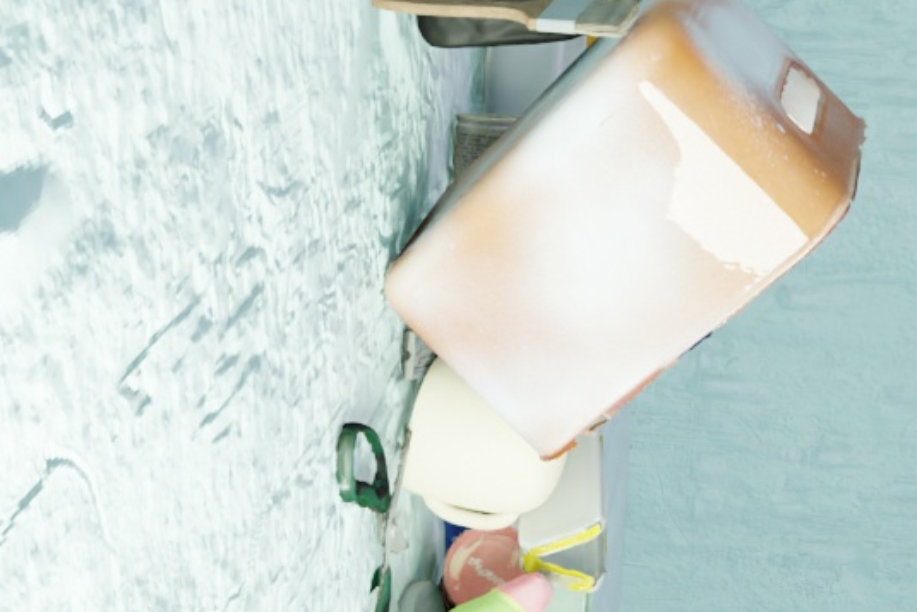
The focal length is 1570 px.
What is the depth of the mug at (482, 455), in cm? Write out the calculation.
Edge pixels: (416, 394), (549, 497)
Physical size ≈ 11.4 cm
Size in pixels = √((549 − 416)² + (497 − 394)²) = 168 px
Distance from the camera = focal length × physical size / size in pixels = 1570 × 11.4 / 168 = 106.5 cm
